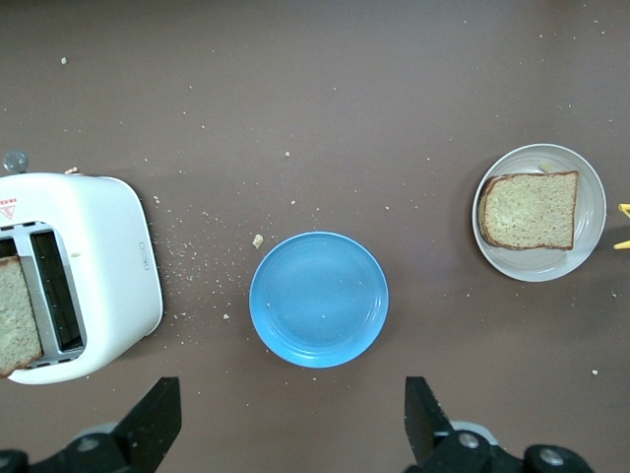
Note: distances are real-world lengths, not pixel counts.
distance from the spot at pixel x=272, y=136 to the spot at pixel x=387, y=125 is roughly 165 millimetres
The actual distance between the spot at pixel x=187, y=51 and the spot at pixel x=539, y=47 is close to 501 millimetres.
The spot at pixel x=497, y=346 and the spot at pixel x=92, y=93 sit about 697 millimetres from each other.
